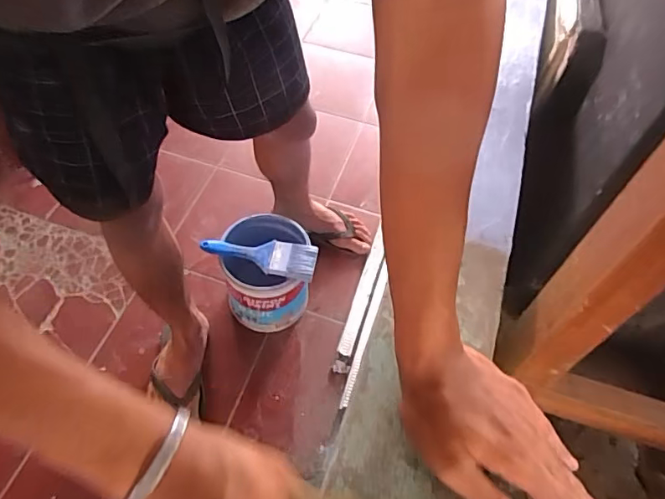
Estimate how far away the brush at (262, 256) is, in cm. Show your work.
Edges: (199, 247), (316, 262)
Actual size across the view ≈ 22.5 cm
Apparent size = sqrt((316 - 199)^2 + (262 - 247)^2) = 118 px
Focal length ≈ 510 px
Depth = focal length * actual size / apparent size = 510 * 22.5 / 118 = 97.2 cm
